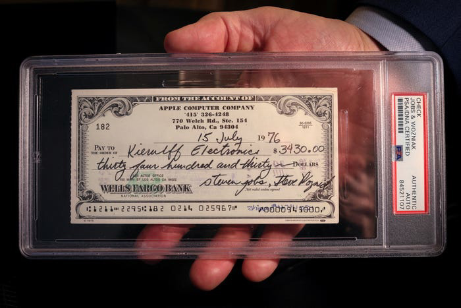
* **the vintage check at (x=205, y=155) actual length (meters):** 0.15
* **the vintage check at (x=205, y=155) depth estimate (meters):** 0.28
